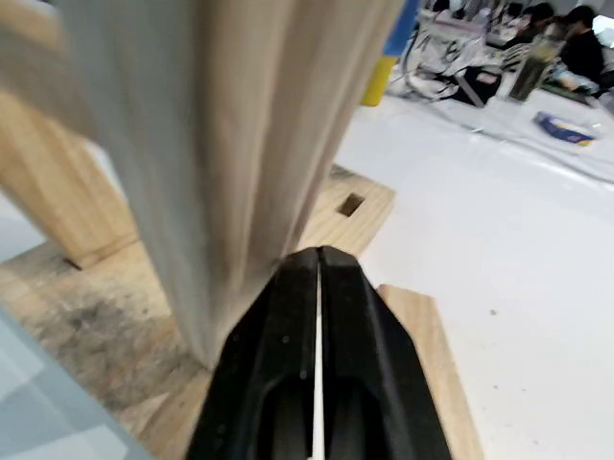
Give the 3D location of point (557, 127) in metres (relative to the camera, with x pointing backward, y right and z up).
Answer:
(-0.573, 0.488, 0.232)

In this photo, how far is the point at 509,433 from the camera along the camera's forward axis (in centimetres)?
15.3

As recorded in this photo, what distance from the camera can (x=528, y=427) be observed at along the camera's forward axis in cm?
15.7

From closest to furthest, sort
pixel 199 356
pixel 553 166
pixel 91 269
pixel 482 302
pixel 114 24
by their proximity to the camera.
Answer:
1. pixel 114 24
2. pixel 199 356
3. pixel 91 269
4. pixel 482 302
5. pixel 553 166

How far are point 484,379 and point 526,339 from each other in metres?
0.054

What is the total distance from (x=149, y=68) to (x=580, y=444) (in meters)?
0.249

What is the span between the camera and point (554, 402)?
0.557ft

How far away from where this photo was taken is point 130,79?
0.185 feet

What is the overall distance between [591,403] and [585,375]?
0.021 m

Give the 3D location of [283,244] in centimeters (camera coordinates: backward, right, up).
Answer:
(-9.5, -0.9, 0.0)

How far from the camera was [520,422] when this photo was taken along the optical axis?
158 millimetres

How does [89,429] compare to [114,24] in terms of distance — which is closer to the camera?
[114,24]

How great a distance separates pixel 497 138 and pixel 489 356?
1.500 feet

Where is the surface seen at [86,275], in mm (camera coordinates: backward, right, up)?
(-156, -120, -16)

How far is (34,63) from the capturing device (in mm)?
82

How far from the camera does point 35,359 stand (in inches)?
5.41

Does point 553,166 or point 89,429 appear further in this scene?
point 553,166

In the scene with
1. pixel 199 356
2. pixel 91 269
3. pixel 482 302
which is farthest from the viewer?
pixel 482 302

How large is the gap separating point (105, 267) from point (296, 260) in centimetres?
13.4

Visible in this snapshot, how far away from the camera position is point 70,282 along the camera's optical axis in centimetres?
15.2

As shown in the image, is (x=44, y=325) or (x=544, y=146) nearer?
(x=44, y=325)

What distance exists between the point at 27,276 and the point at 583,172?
0.675 meters

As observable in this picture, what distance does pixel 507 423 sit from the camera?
0.514ft
